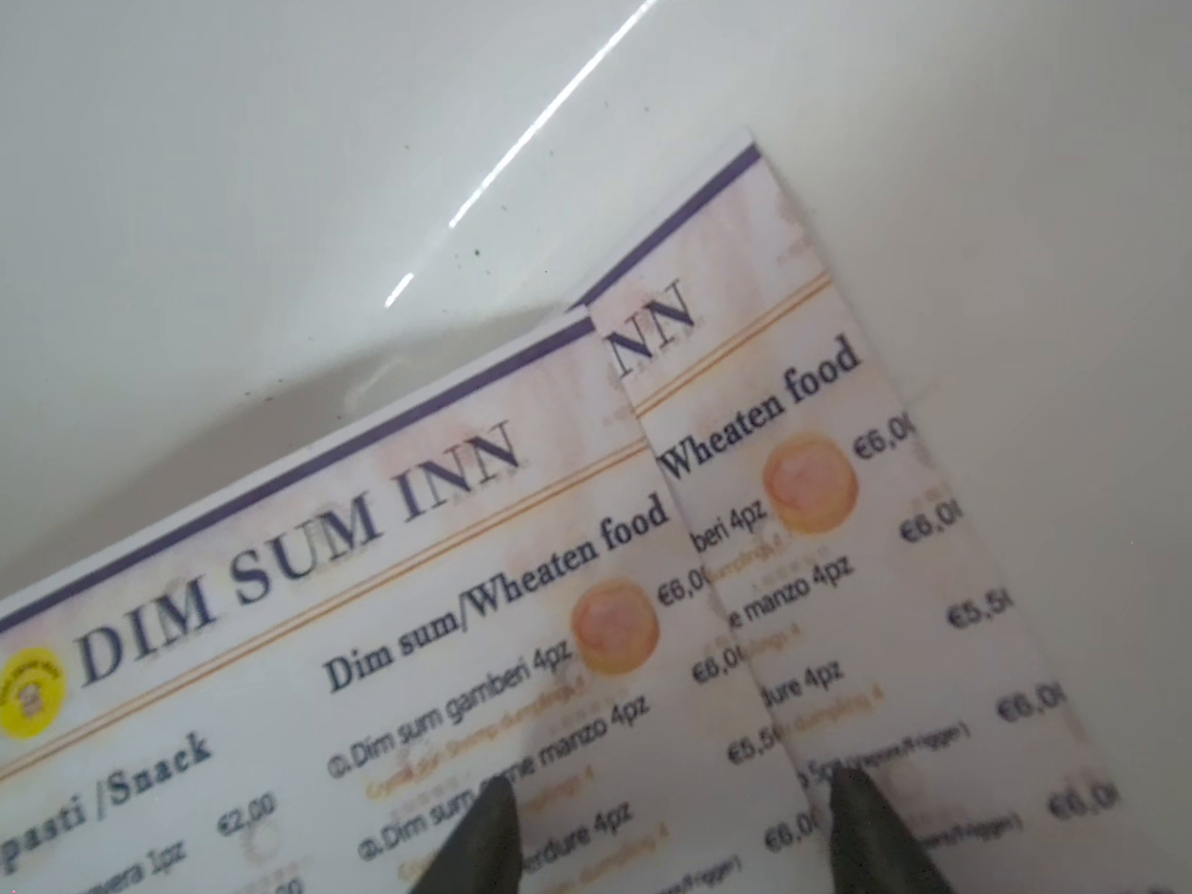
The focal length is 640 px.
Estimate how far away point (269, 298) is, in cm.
11.5
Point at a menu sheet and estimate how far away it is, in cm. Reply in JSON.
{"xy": [886, 652], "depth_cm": 9.0}
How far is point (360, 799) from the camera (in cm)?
9.9
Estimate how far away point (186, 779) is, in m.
0.10
